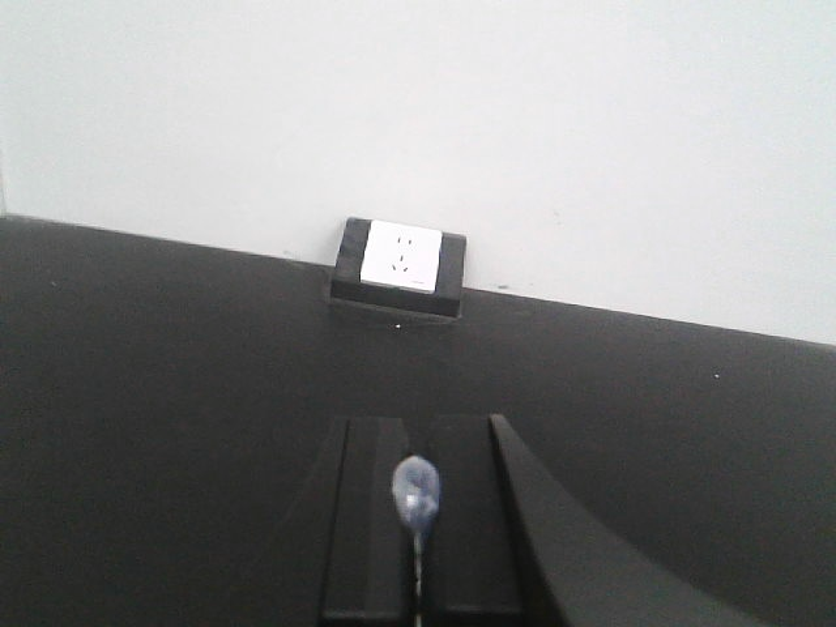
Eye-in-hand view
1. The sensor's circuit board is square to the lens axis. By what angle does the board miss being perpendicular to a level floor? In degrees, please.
roughly 27°
